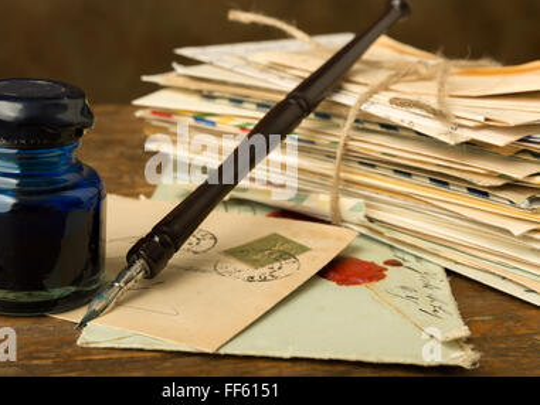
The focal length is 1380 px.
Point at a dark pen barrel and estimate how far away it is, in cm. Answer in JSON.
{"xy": [267, 126], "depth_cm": 46.6}
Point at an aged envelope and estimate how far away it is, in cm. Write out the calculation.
Pixel: (347, 320)
Edge pixels: (78, 343), (455, 309)
Span in the image = √((455 − 78)² + (343 − 309)²) = 379 px
True span ≈ 11.1 cm
Distance = focal length × true span / span in the image = 1380 × 11.1 / 379 = 40.4 cm
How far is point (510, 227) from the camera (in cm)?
44.1
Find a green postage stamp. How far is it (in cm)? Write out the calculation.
Pixel: (265, 249)
Edge pixels: (224, 252), (309, 248)
Span in the image = √((309 − 224)² + (252 − 248)²) = 85 px
True span ≈ 2.8 cm
Distance = focal length × true span / span in the image = 1380 × 2.8 / 85 = 45.5 cm
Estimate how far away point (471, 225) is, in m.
0.462
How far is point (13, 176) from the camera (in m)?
0.395
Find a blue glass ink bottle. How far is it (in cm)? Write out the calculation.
Pixel: (27, 203)
Edge pixels: (24, 313), (27, 81)
Span in the image = √((27 − 24)² + (313 − 81)²) = 232 px
True span ≈ 6.7 cm
Distance = focal length × true span / span in the image = 1380 × 6.7 / 232 = 39.9 cm
